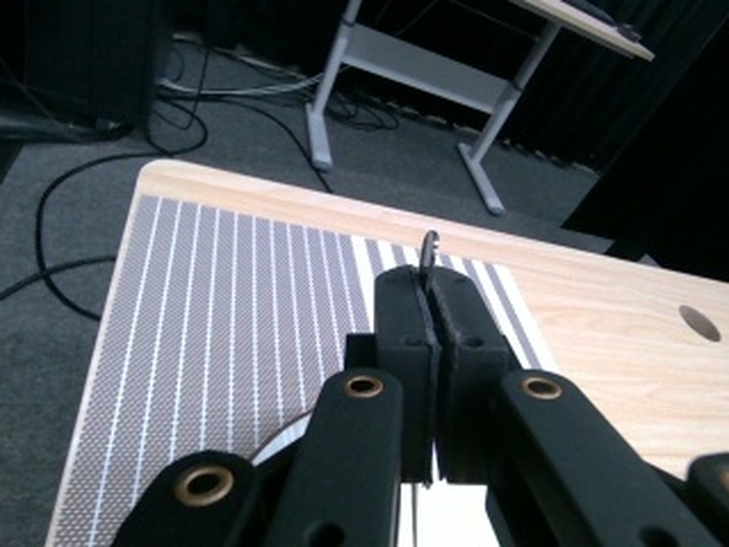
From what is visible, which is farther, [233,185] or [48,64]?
[48,64]

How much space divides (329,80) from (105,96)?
820 millimetres

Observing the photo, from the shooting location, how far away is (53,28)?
1.198 meters

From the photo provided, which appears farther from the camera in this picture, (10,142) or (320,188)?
(320,188)

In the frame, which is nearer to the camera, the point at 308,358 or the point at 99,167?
the point at 308,358

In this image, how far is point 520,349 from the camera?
0.369 meters

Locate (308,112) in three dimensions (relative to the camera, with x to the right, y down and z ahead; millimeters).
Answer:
(-219, -636, 1961)

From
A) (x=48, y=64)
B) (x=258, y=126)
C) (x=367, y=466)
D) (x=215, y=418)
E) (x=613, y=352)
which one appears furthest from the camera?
(x=258, y=126)

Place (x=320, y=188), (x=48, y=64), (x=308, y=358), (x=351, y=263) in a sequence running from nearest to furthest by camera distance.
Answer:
1. (x=308, y=358)
2. (x=351, y=263)
3. (x=48, y=64)
4. (x=320, y=188)

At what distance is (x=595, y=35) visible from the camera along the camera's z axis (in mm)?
1465

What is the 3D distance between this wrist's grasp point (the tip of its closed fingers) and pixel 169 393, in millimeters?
178

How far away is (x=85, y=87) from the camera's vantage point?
4.288 ft

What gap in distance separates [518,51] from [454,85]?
33.7cm

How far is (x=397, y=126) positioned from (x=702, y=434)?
6.659ft

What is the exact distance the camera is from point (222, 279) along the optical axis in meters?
0.310

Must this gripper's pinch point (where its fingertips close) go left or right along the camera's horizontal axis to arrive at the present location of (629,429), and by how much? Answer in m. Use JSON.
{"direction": "right", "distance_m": 0.180}

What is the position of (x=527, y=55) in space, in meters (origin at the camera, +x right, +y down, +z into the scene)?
(0.690, -0.921, 2.067)

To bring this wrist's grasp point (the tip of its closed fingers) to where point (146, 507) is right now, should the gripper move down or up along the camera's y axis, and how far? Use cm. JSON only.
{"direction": "down", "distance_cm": 1.7}

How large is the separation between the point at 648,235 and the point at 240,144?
1.414 meters

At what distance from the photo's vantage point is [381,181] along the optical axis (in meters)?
1.841

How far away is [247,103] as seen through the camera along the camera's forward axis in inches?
73.74

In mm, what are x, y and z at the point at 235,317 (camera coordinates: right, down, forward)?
(-76, 26, 293)

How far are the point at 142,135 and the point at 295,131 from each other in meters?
0.563

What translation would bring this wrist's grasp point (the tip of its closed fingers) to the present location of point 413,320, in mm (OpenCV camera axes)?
(-4, 1, -25)

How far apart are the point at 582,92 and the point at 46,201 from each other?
7.561 feet

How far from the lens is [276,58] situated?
214.4 centimetres

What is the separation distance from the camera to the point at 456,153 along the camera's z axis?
2274 millimetres
